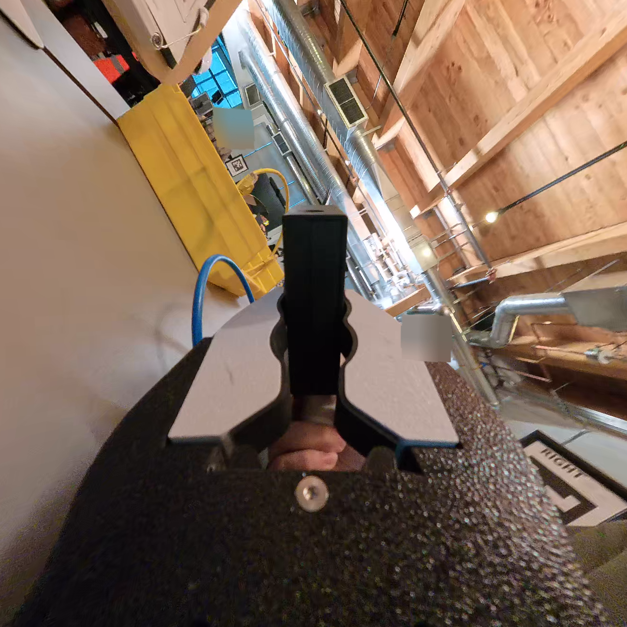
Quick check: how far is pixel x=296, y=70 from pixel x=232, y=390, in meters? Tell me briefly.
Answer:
Close to 6.67 m.
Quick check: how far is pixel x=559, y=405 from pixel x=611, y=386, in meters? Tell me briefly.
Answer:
Close to 0.54 m.
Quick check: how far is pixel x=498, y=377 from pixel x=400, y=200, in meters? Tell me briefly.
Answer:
Close to 3.14 m.
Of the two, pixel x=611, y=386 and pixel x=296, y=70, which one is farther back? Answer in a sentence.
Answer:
That would be pixel x=296, y=70.
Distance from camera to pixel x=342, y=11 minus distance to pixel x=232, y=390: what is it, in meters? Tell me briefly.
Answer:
Around 3.18 m deeper.
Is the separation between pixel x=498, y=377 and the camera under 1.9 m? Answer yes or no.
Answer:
no
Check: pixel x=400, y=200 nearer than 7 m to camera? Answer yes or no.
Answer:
yes
